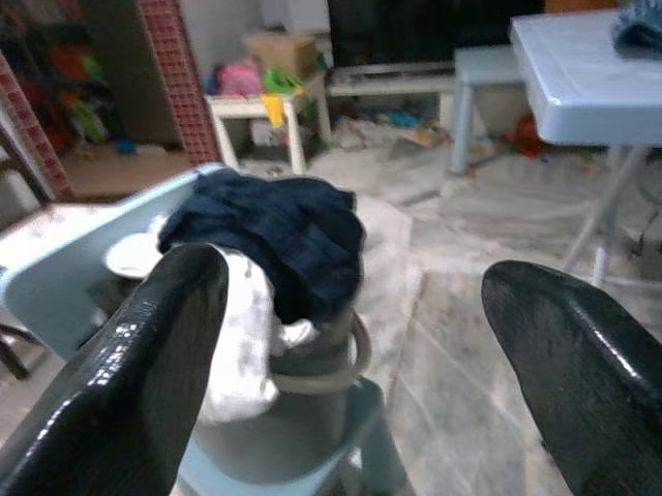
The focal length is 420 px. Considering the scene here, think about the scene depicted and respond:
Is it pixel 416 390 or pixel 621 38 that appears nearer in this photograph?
pixel 621 38

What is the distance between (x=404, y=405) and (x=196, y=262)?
42.15 inches

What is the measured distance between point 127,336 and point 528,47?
891 millimetres

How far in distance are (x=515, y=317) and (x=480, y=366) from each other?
45.13 inches

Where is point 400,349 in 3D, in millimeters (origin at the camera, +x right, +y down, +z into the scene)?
(197, 299, 1204)

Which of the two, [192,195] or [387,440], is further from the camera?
[387,440]

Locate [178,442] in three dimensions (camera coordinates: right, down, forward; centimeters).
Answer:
(-2.7, 3.5, 7.3)

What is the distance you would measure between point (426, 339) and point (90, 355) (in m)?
1.235

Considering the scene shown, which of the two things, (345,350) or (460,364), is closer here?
(345,350)

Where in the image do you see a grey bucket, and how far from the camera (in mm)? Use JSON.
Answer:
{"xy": [320, 362], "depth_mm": 478}

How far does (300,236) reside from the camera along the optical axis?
0.476 metres

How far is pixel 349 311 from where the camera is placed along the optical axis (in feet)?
1.622

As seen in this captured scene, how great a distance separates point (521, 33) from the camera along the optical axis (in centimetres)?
89.4

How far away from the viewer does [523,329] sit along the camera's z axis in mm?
84

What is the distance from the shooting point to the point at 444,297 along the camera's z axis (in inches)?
53.75

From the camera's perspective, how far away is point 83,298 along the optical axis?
0.586 m

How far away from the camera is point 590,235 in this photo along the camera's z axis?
0.954m

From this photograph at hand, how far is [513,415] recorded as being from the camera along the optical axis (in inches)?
39.49
